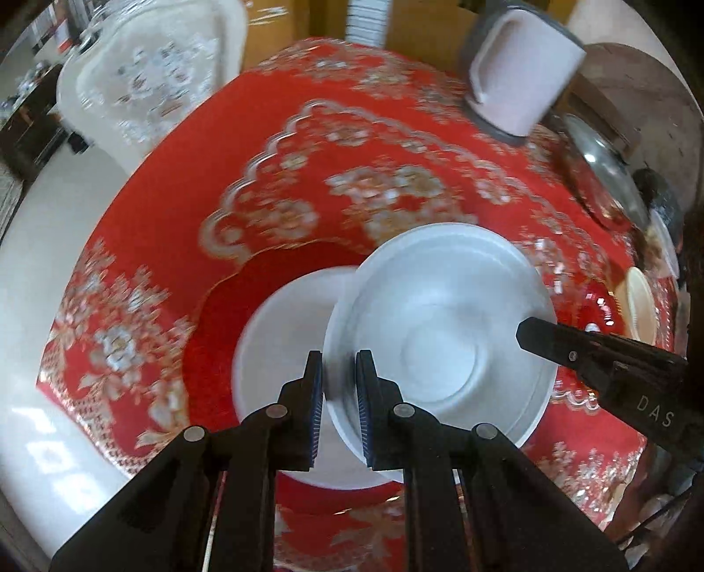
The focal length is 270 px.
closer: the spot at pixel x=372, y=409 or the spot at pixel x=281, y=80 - the spot at pixel x=372, y=409
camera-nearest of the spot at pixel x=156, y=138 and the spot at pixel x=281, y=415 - the spot at pixel x=281, y=415
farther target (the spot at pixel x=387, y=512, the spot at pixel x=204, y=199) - the spot at pixel x=204, y=199
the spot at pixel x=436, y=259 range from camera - 5.2 in
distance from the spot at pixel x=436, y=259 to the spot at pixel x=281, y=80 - 16.6 in
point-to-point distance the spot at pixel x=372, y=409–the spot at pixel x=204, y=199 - 11.0 in
